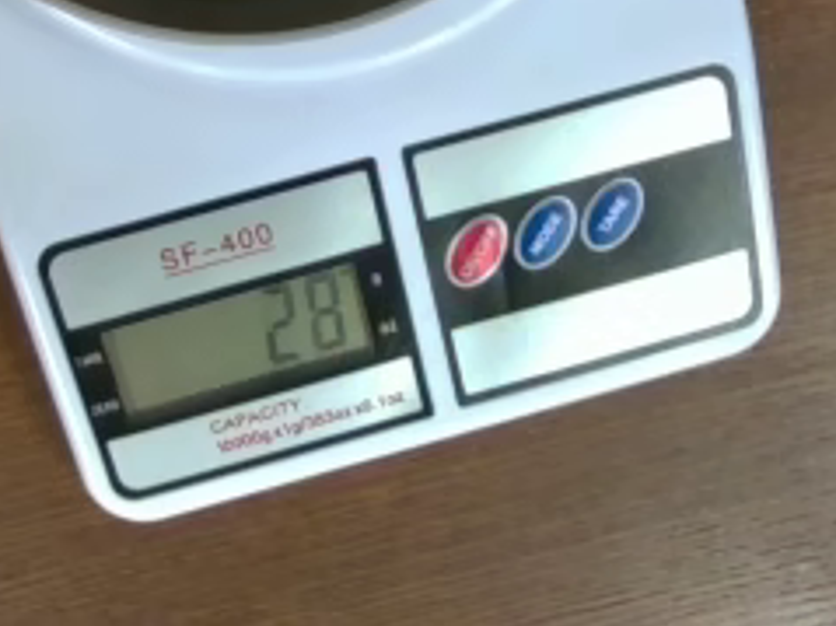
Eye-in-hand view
1. To shift a digital zoom from framing the display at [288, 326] to framing the red button at [484, 239], which horizontal direction must the view pan in the image, left or right?
right
2. If the arm reached for the image centre instead of the display, which way would it be off from the display, right or left?
right
